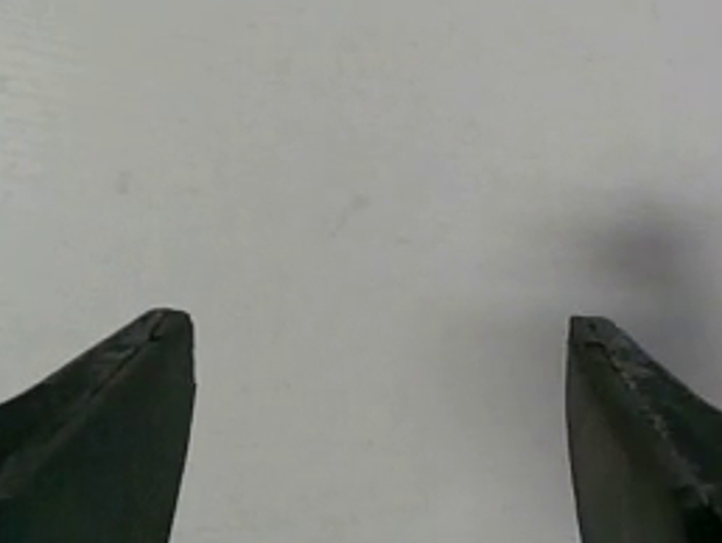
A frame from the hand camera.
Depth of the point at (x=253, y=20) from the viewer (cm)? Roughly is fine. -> Around 39 centimeters.
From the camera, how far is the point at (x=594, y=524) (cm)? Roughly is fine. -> Roughly 12 centimeters from the viewpoint.
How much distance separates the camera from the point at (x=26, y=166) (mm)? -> About 328 millimeters from the camera.
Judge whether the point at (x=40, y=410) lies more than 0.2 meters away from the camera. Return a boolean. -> false
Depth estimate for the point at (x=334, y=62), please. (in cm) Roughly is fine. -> Around 41 centimeters.
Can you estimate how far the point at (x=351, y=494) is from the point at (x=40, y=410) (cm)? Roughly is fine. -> Best guess: 31 centimeters.
